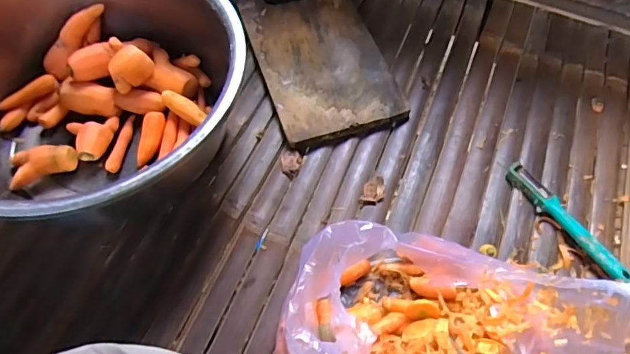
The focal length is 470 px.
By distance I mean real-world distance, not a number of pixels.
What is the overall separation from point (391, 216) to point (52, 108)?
40.4cm

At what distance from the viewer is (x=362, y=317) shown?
1.433ft

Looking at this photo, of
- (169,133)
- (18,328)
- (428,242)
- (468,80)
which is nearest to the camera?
(428,242)

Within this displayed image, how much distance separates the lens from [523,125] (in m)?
0.57

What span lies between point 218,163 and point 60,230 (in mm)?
170

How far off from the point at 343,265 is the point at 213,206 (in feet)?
0.71

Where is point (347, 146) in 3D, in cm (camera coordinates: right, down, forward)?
(4.0, -3.7, 56.1)

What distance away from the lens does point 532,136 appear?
0.56 m

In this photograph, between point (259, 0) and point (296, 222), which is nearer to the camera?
point (296, 222)

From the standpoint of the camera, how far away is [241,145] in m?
0.56

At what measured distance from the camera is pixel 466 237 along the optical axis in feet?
1.63

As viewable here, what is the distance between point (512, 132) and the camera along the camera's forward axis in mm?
560

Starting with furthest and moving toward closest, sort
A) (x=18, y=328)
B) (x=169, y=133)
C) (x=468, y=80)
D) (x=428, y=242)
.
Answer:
1. (x=468, y=80)
2. (x=169, y=133)
3. (x=18, y=328)
4. (x=428, y=242)

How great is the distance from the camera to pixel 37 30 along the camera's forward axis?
0.59 m

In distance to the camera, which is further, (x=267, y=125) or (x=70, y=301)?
(x=267, y=125)

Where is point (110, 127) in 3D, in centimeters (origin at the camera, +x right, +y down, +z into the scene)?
(-22.4, -5.5, 54.2)

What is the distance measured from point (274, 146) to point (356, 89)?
0.12 meters

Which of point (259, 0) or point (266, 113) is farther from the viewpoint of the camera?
point (259, 0)

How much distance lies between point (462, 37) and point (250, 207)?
0.38 meters

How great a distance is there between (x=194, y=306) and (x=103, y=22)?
1.165 feet

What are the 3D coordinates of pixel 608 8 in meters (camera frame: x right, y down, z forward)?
(0.423, -0.243, 0.632)

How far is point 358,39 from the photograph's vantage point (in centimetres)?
61.7

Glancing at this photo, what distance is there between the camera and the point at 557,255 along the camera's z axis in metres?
0.49
